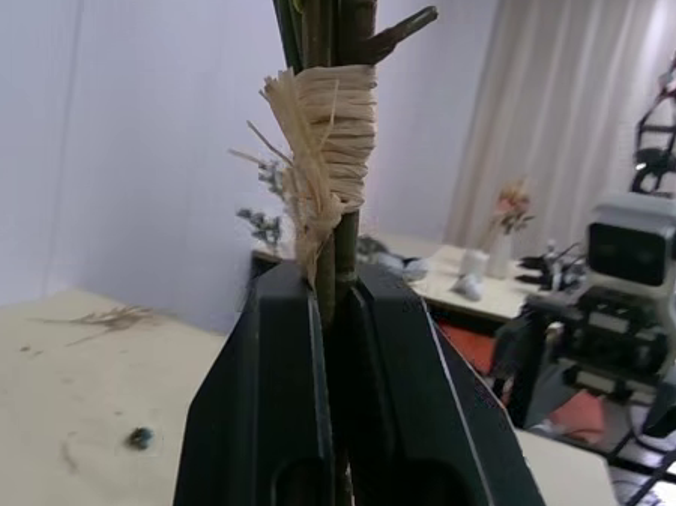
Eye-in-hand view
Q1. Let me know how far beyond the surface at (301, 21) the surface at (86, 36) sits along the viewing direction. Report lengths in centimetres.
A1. Something like 65.3 centimetres.

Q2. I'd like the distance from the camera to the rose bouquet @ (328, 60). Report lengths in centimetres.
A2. Approximately 8.5 centimetres.

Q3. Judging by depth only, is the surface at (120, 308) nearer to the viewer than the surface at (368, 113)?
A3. no

